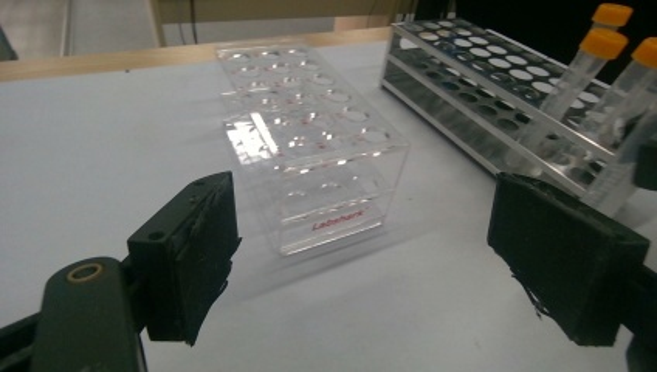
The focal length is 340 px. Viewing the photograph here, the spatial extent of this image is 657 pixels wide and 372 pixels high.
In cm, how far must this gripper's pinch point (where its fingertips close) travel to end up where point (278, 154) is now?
7.7

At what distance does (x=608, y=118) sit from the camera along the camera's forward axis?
0.231 metres

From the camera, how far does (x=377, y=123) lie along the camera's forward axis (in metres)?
0.209

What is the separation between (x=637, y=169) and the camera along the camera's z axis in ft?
0.495

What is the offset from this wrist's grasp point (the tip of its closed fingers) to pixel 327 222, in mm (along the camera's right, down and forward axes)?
(-10, 17, 100)

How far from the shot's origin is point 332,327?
18.4 centimetres

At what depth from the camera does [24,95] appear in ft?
1.007

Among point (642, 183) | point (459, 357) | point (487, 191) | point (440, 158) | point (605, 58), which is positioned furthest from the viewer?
point (440, 158)

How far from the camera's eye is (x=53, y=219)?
213 mm

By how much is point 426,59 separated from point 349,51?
151 mm

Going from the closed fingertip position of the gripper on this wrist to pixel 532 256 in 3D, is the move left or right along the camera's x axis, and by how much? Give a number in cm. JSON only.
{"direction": "right", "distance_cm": 4.1}

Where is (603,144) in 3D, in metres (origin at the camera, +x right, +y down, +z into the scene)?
(0.178, -0.026, 0.214)

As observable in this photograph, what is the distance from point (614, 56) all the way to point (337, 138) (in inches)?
7.00

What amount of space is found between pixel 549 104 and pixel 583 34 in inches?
42.15

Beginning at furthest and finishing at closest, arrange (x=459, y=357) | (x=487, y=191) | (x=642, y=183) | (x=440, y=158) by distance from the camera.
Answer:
(x=440, y=158)
(x=487, y=191)
(x=459, y=357)
(x=642, y=183)

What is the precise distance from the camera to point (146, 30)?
85.13 inches

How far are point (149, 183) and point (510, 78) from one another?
0.972 ft

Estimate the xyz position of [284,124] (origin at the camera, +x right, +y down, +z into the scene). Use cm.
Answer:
(-2.5, -3.5, 19.8)

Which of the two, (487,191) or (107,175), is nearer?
(107,175)

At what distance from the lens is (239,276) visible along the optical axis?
0.199 metres

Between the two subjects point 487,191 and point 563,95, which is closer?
point 563,95

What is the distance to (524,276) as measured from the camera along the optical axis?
8.7 centimetres

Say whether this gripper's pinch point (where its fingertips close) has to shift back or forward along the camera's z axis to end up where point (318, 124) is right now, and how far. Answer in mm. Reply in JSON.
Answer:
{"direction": "forward", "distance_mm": 89}

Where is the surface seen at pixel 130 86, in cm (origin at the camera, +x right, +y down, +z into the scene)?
(-20.0, -10.1, 34.0)

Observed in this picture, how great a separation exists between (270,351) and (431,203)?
0.527ft

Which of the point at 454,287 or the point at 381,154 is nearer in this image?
the point at 381,154

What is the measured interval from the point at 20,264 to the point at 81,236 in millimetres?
30
